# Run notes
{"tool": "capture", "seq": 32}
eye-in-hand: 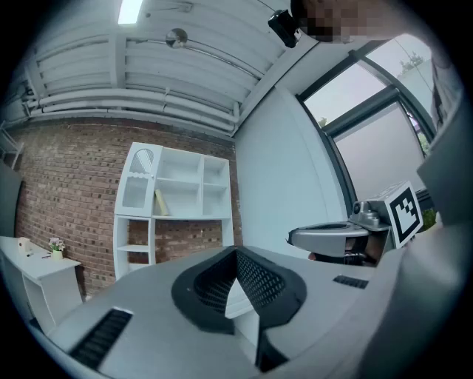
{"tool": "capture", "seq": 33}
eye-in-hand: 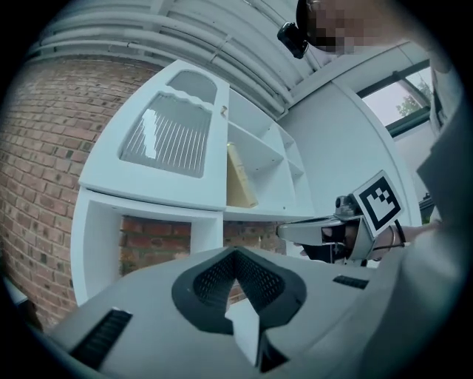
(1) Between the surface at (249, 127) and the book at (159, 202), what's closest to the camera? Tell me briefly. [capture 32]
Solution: The closer one is the book at (159, 202).
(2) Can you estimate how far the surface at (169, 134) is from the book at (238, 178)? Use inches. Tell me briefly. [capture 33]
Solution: Best guess: 8.7 inches.
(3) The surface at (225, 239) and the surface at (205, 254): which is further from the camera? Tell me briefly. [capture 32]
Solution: The more distant is the surface at (225, 239).
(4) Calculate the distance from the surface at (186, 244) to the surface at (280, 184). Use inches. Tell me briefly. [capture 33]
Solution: It's about 22.1 inches.
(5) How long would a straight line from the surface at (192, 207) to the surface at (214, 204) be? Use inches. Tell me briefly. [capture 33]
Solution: About 1.9 inches.
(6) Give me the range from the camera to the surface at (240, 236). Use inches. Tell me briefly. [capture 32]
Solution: It's roughly 55.9 inches from the lens.
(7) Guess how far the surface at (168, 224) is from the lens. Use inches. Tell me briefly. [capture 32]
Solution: Roughly 40.4 inches from the viewpoint.
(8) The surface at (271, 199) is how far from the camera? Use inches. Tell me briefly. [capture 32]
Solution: Roughly 43.4 inches from the viewpoint.
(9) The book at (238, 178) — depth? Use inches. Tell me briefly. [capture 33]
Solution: It's 13.3 inches away.
